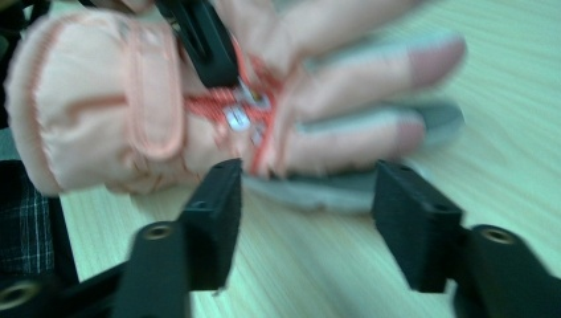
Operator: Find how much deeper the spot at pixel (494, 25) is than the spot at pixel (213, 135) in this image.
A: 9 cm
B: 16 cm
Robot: A
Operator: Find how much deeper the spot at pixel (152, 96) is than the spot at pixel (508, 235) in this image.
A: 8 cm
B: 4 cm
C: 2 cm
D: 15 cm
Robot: A
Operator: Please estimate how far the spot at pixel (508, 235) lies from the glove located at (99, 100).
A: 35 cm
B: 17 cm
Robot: B
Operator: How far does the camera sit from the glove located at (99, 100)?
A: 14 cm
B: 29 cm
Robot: A
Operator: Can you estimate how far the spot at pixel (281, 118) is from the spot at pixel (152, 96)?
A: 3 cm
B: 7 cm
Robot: B
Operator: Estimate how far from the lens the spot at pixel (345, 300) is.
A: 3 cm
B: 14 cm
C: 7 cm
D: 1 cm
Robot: B
